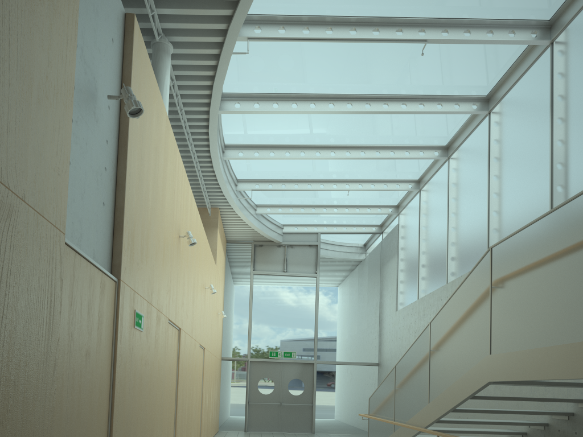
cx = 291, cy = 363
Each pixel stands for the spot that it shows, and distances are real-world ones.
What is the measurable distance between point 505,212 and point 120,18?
5.93 meters

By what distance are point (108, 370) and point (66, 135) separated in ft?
5.16

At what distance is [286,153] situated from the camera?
9.81 m

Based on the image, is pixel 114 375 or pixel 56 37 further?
pixel 114 375

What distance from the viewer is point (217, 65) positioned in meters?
6.25

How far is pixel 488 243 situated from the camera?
791 centimetres

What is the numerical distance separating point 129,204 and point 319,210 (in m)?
9.86

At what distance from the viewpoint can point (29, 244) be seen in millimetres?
2155

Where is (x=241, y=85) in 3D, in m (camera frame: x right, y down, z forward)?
(-0.77, -4.25, 7.41)

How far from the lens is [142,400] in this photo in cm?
442

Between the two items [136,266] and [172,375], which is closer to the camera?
[136,266]

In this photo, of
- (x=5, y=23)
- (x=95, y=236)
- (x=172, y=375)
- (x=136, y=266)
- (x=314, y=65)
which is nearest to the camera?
(x=5, y=23)

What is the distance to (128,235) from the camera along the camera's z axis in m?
3.77

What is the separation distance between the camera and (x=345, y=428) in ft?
47.4

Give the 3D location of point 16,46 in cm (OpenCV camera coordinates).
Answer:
(-112, -129, 197)

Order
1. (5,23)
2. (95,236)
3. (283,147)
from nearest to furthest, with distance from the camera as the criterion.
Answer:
1. (5,23)
2. (95,236)
3. (283,147)

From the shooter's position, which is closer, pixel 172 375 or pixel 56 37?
pixel 56 37

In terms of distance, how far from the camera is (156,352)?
16.3ft

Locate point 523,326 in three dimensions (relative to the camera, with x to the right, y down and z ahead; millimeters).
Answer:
(1864, -296, 3886)

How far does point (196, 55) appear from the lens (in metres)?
6.02

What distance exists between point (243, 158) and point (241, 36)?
11.3ft

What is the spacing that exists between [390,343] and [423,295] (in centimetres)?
265

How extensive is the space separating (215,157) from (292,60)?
2343mm
